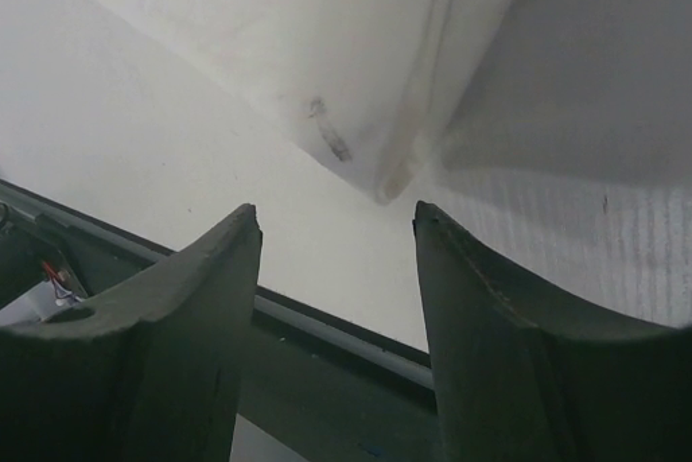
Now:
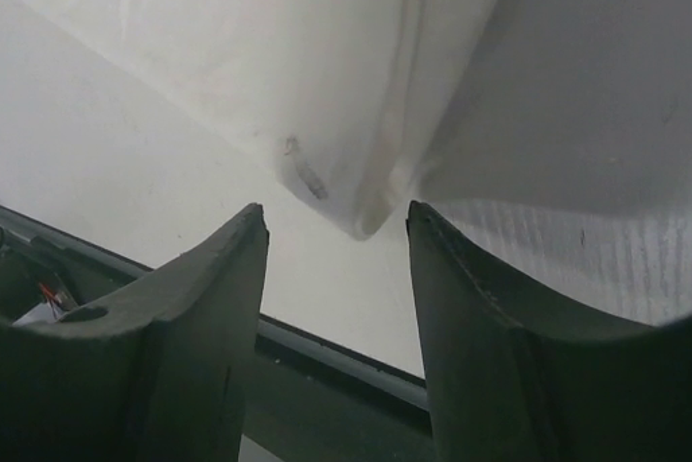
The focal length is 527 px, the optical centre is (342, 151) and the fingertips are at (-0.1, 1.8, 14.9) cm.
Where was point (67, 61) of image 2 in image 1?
[88, 29]
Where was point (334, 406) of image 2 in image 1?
[337, 385]
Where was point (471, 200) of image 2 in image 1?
[492, 168]
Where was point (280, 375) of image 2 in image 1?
[284, 353]
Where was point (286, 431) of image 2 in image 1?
[285, 412]
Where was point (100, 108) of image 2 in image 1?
[118, 78]
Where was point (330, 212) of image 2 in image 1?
[352, 174]
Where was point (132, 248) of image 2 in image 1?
[140, 224]
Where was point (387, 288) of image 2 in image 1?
[402, 260]
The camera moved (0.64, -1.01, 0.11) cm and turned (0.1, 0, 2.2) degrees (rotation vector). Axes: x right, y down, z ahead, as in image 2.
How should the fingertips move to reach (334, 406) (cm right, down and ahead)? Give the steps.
Same point in image 1: (337, 385)
Lens distortion: small
With the camera's turn undone = (337, 385) rotated by (-0.1, 0, -2.2) degrees = (346, 386)
Shift in y = 386 − 406 = -20 px
Pixels from centre = 386 − 151 = 235 px
Depth = (focal length × move down − pixels from centre × move ahead) / shift = (527 × (-1.01) − 235 × 0.11) / (-20) = (-532.27 − 25.85) / (-20) = -558.12 / (-20) = 27.9 cm
Right of the camera = (x − centre x) × depth / focal length = (334 − 342) × 27.9 / 527 = -0.4 cm
Down from the camera = (y − centre y) × depth / focal length = (406 − 151) × 27.9 / 527 = 13.5 cm
From the fingertips = (right, down, depth) − fingertips = (-0.4, 13.5, 27.9) − (-0.1, 1.8, 14.9) = (-0.3, 11.7, 13.0) cm
Between the fingers? no
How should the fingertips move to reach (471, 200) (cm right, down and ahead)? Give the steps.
Same point in image 1: (492, 168)
Lens distortion: small
With the camera's turn undone = (492, 168) rotated by (-0.1, 0, -2.2) degrees = (493, 163)
Shift in y = 163 − 200 = -37 px
Pixels from centre = 163 − 151 = 12 px
Depth = (focal length × move down − pixels from centre × move ahead) / shift = (527 × (-1.01) − 12 × 0.11) / (-37) = (-532.27 − 1.32) / (-37) = -533.59 / (-37) = 14.4 cm
Right of the camera = (x − centre x) × depth / focal length = (471 − 342) × 14.4 / 527 = 3.5 cm
Down from the camera = (y − centre y) × depth / focal length = (200 − 151) × 14.4 / 527 = 1.3 cm
From the fingertips = (right, down, depth) − fingertips = (3.5, 1.3, 14.4) − (-0.1, 1.8, 14.9) = (3.6, -0.5, -0.5) cm
Between the fingers? maybe
